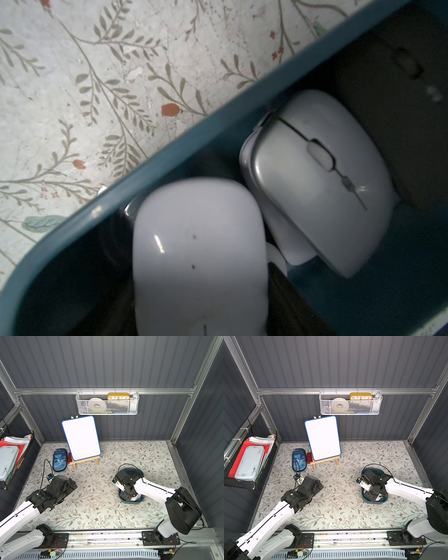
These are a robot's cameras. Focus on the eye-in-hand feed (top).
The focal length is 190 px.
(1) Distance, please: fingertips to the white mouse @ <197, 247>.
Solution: 0.036 metres
